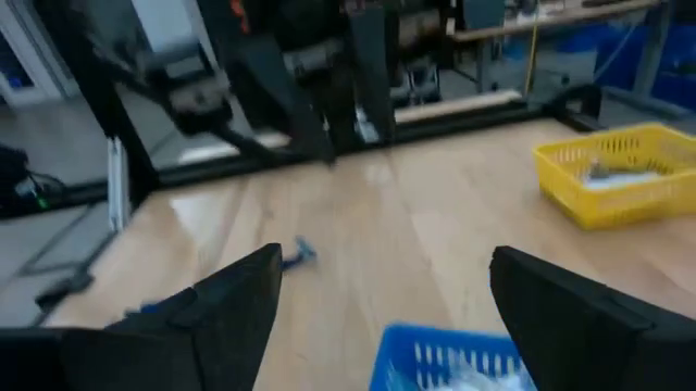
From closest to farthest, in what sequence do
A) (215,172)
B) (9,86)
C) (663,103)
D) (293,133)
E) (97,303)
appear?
1. (293,133)
2. (97,303)
3. (215,172)
4. (663,103)
5. (9,86)

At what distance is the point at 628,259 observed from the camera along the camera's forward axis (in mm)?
316

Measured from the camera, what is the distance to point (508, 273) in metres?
0.094

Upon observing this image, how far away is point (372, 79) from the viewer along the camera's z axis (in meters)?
0.181

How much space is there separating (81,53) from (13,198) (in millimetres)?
304

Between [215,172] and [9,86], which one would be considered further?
[9,86]

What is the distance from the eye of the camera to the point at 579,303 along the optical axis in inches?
2.70

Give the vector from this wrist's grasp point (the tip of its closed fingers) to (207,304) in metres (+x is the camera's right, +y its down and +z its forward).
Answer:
(-0.038, 0.002, -0.043)

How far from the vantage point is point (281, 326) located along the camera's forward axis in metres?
0.320

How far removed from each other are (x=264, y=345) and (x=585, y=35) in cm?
417.0

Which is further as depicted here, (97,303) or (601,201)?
(97,303)

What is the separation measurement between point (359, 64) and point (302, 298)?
240 millimetres

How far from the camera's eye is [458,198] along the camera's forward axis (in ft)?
1.470

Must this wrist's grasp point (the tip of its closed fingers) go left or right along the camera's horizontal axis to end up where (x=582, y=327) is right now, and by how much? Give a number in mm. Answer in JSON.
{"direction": "right", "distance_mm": 35}

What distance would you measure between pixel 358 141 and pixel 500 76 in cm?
325.5

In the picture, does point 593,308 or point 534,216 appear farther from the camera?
point 534,216

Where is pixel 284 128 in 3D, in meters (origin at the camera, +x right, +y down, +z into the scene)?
(-0.035, -0.037, 0.188)

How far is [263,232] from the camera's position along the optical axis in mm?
455

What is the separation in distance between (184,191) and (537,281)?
24.44 inches

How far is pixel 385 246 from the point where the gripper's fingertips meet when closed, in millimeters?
287

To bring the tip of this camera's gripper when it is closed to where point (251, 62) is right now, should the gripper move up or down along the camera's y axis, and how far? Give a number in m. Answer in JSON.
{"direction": "up", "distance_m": 0.087}

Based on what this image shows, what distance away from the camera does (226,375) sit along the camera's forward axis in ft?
0.230

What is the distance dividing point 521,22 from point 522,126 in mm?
1693

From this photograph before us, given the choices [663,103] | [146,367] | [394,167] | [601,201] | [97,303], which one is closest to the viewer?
[146,367]

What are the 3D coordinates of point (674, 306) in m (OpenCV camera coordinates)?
(0.252, 0.085, 0.270)

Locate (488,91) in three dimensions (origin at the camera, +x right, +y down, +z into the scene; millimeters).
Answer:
(991, -753, 2491)

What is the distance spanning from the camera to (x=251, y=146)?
0.596 metres
